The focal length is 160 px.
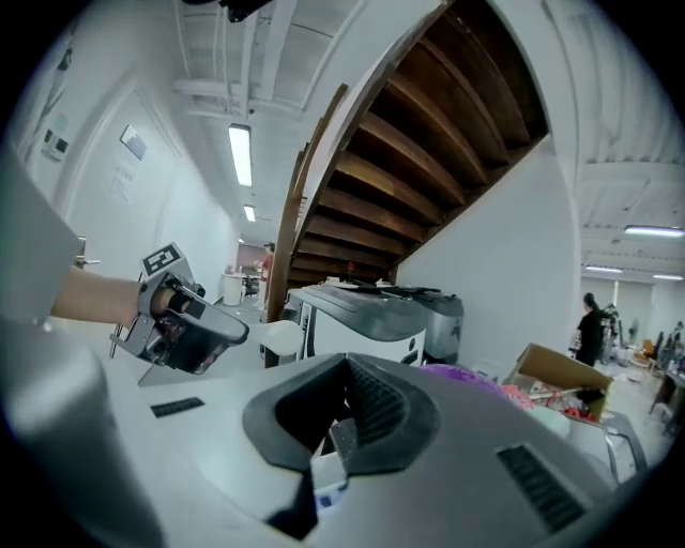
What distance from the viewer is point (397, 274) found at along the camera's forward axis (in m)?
1.983

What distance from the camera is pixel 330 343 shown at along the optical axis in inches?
21.29

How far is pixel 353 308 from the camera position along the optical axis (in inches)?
21.45

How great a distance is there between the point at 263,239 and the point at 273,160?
312.2cm

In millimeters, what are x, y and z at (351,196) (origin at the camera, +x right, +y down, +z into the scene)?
(40, -607, 1165)

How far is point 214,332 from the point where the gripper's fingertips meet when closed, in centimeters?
15.0

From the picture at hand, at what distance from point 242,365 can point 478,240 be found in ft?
9.106

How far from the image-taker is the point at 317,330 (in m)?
0.589

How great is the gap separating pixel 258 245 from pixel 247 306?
1948 mm

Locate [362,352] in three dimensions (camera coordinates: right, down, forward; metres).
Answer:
(0.050, 0.244, 0.479)

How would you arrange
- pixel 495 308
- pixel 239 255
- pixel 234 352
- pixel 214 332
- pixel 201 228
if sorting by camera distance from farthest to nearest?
pixel 239 255, pixel 201 228, pixel 234 352, pixel 495 308, pixel 214 332

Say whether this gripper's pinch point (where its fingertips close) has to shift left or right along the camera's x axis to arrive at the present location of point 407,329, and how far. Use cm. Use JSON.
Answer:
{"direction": "right", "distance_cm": 22.9}

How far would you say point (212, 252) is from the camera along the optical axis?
2684 mm

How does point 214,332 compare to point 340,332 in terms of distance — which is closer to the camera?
point 214,332

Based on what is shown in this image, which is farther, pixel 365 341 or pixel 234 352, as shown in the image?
pixel 234 352

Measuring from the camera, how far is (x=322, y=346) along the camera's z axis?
56.2 cm

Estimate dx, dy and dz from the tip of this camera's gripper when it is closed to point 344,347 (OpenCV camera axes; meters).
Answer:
(-0.001, 0.184, 0.399)

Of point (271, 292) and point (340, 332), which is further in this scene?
point (271, 292)

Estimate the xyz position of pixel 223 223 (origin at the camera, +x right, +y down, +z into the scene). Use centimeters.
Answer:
(-263.3, -111.7, 287.3)

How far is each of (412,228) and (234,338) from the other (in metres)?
1.662

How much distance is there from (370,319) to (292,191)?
143.9 centimetres

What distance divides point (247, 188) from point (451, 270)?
359.4 centimetres

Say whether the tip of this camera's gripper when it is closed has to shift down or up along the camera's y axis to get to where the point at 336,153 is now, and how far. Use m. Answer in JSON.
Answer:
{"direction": "up", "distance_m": 0.734}

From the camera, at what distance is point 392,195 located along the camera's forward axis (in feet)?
3.555

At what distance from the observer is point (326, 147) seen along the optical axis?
1073mm

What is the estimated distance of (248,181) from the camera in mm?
1876

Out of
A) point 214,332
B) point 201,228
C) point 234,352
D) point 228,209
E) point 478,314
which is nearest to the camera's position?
point 214,332
